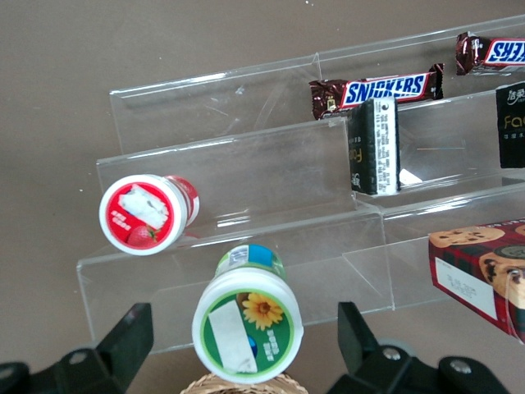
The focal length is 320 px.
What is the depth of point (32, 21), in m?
0.358
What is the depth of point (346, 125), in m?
0.292
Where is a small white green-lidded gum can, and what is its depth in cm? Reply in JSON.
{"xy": [247, 328], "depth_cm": 15.1}
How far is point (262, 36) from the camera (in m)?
0.368
